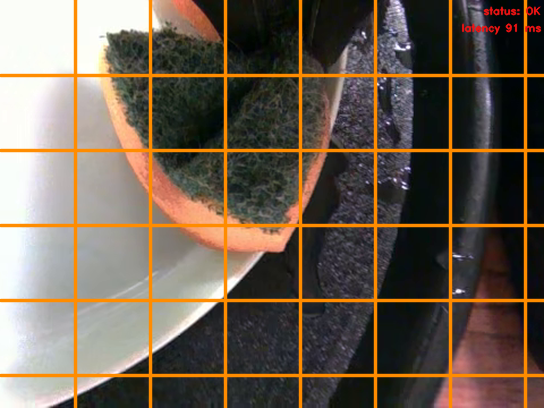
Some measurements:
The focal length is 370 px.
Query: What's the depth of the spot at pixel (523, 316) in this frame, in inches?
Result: About 4.3 inches from the camera.
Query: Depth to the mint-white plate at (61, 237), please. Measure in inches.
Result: The depth is 3.6 inches.
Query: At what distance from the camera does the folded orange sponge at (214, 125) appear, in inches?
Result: 3.2 inches from the camera.
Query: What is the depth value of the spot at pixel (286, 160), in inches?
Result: I'd say 2.9 inches.
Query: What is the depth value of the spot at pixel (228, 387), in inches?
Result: The camera is 3.7 inches from the spot at pixel (228, 387).
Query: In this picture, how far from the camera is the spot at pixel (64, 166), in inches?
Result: The spot at pixel (64, 166) sits about 3.7 inches away.
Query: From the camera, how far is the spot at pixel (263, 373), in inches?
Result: 3.7 inches or so.
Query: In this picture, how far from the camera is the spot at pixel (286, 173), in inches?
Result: It's roughly 2.9 inches from the lens.
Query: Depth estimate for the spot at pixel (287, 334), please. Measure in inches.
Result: Its depth is about 3.7 inches.
